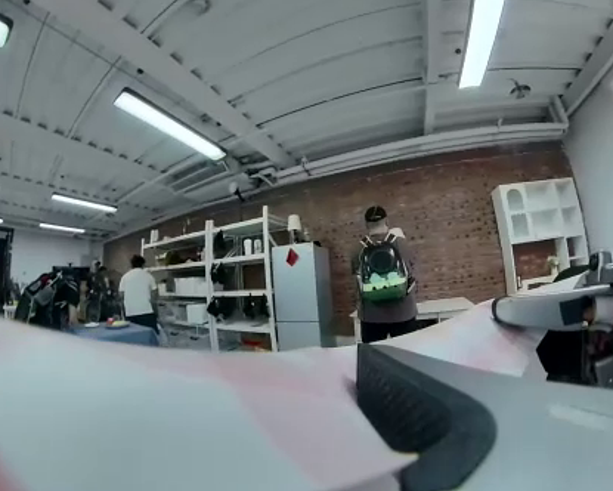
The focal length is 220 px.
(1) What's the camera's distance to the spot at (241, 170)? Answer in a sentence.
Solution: Measured from the camera, the spot at (241, 170) is 2.98 m away.
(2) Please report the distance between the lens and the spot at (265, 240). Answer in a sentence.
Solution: Measured from the camera, the spot at (265, 240) is 2.52 m away.
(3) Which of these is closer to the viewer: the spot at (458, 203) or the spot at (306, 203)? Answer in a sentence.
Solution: In the depth comparison of the spot at (458, 203) and the spot at (306, 203), the closer one is the spot at (458, 203).
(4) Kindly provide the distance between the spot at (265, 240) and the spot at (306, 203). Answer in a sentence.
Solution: The spot at (265, 240) and the spot at (306, 203) are 0.91 m apart.
